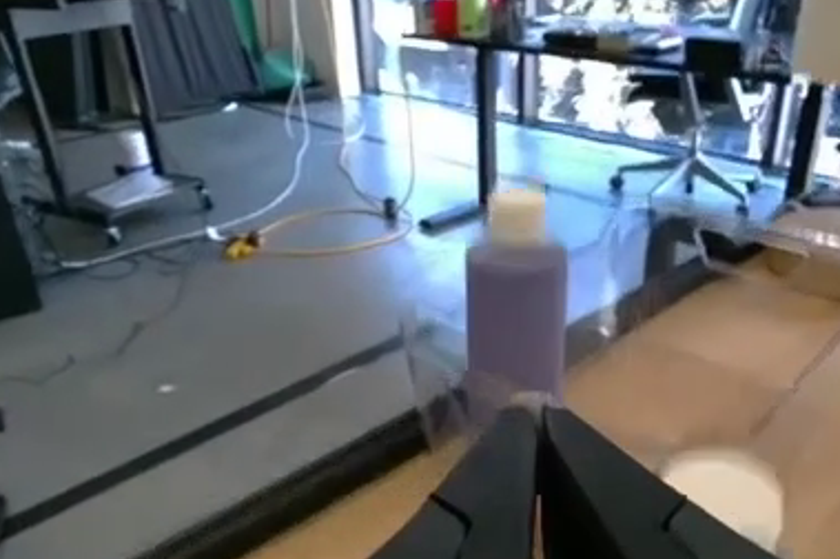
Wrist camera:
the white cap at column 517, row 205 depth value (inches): 12.8
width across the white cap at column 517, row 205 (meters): 0.025
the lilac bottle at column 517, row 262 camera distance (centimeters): 32.7
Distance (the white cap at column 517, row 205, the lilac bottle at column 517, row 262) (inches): 1.0
